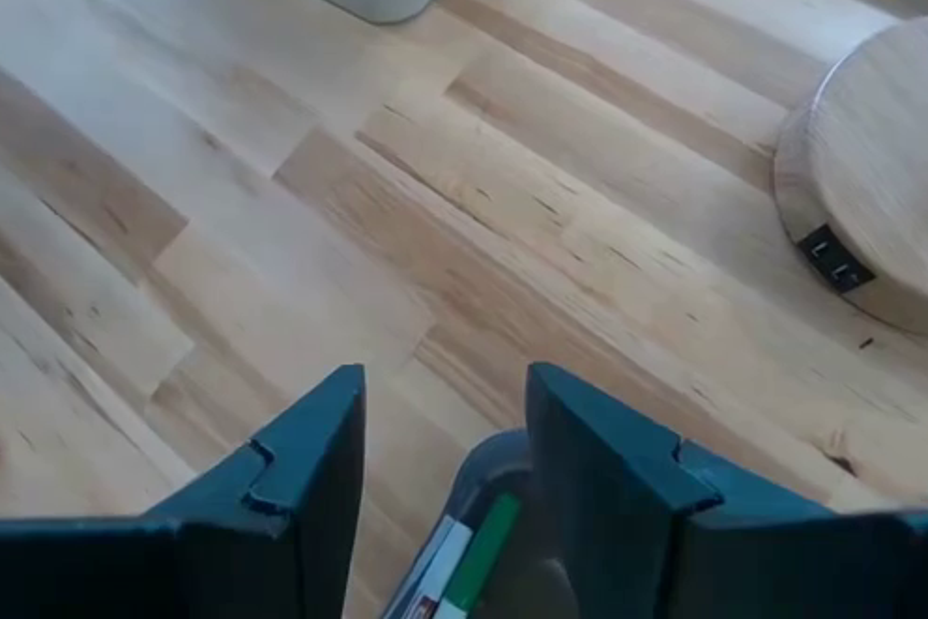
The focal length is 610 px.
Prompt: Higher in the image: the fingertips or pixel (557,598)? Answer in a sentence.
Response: In the image, the fingertips appear higher than pixel (557,598).

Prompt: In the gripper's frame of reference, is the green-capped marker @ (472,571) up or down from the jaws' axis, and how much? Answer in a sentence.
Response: The gripper's vertical error to the green-capped marker @ (472,571), expressed in its own frame, is 0.138 metres down.

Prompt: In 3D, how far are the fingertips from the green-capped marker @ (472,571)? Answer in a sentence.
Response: The gap from the gripper tips to the green-capped marker @ (472,571) is around 0.167 metres.

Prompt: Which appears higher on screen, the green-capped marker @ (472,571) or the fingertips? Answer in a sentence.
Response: The fingertips are higher in the camera image.

